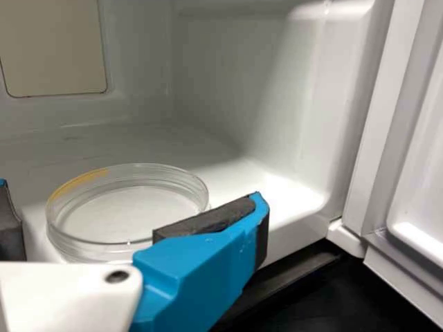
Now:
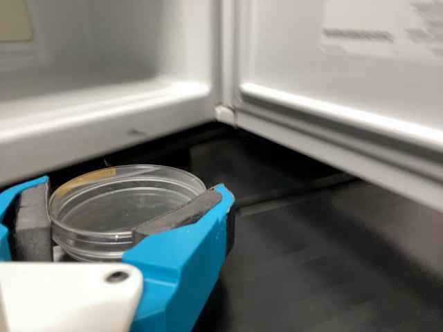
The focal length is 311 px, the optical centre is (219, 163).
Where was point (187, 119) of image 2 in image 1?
[289, 244]
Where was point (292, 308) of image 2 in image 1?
out of view
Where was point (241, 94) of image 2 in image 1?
[387, 233]
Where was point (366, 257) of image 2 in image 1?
out of view
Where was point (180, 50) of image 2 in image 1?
[287, 138]
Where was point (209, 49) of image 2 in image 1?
[337, 150]
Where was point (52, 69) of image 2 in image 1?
[124, 127]
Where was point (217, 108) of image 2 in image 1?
[331, 226]
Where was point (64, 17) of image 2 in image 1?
[144, 67]
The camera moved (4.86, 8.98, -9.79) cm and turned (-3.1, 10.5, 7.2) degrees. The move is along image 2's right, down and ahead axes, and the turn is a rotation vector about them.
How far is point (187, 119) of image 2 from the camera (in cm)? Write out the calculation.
Same point in image 1: (289, 244)
Lens distortion: small
With the camera's turn undone = (289, 244) rotated by (3.1, -10.5, -7.2) degrees = (239, 219)
Parallax in y = 219 - 119 = 100 px
Pixels from centre = 219 - 163 = 56 px
Depth = (focal length * move down - pixels from centre * move ahead) / parallax = (311 * 8.98 - 56 * (-9.79)) / 100 = (2792.78 - (-548.24)) / 100 = 3341.02 / 100 = 33.4 cm
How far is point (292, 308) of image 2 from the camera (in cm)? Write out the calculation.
Same point in image 1: out of view, so can't triangulate
Estimated depth: about 17.1 cm
